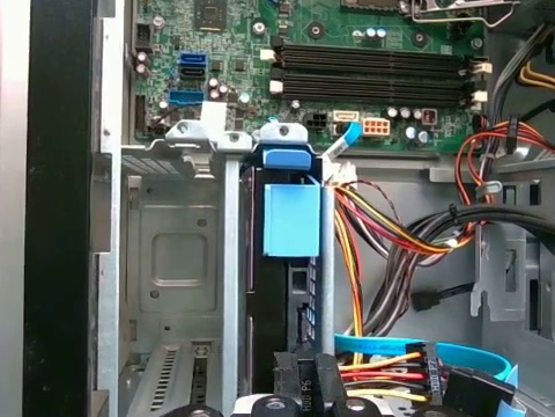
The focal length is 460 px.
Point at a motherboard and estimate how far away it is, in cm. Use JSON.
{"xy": [272, 14], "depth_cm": 31.1}
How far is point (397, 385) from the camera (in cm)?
16.7
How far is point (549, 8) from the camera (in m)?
0.302
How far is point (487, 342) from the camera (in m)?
0.328
